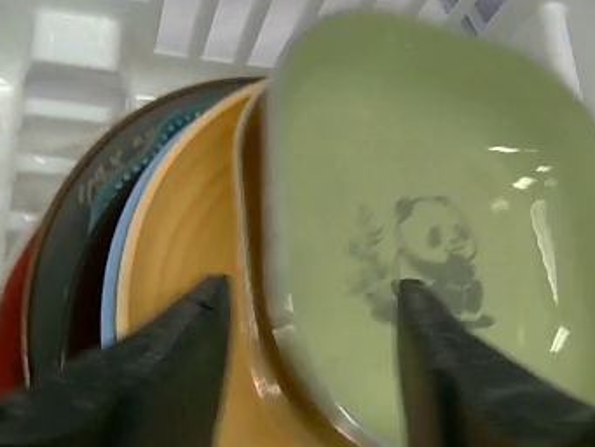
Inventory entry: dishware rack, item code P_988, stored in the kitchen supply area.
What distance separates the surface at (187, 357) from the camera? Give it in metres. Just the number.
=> 0.124
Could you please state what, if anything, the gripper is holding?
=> The gripper does not appear to be holding anything, as its fingers are spread apart.
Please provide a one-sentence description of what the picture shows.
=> The picture shows several colourful dishes standing close together in a white slatted rack or basket, the frontmost bearing a panda design, with two dark, blurred gripper fingers in the foreground.
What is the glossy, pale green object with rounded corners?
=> A square plate
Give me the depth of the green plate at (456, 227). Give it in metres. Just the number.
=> 0.228
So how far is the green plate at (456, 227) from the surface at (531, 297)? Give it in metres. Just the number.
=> 0.036
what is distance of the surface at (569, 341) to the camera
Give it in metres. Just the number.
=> 0.229
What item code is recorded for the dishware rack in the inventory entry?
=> The recorded item code is P_988.
